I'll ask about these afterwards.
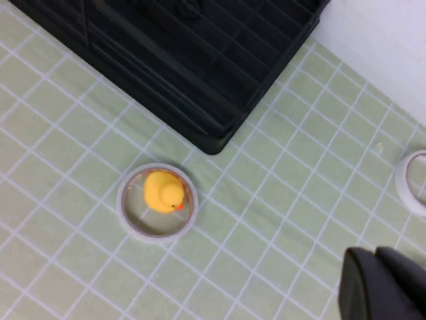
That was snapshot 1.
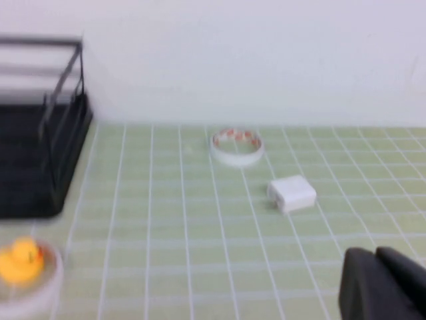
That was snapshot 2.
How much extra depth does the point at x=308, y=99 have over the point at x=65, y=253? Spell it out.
two hundred seventy millimetres
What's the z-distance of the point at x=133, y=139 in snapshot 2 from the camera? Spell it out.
six hundred ninety millimetres
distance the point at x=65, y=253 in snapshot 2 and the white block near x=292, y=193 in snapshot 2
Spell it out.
three hundred two millimetres
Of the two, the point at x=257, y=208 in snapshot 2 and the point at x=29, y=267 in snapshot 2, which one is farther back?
the point at x=257, y=208 in snapshot 2
